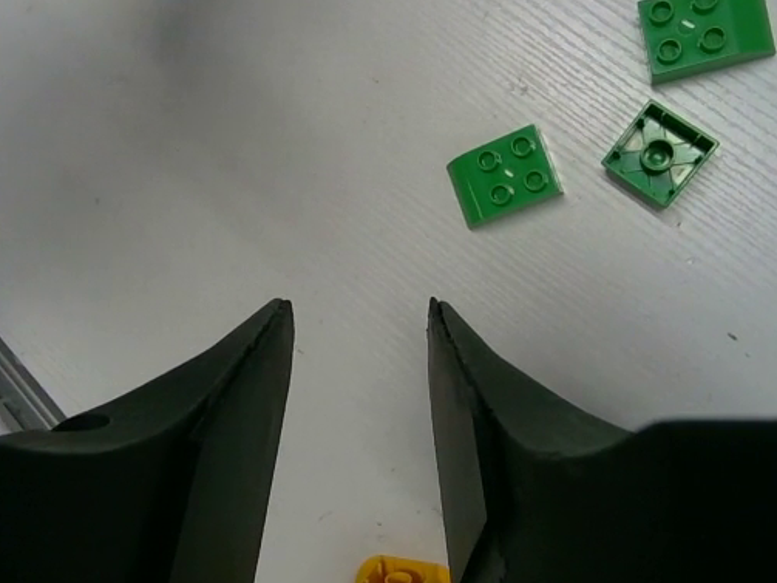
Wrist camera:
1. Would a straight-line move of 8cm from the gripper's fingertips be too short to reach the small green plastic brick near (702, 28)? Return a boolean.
true
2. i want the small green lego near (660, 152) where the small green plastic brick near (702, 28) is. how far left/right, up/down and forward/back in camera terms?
1.0cm to the right, 4.7cm up and 1.5cm back
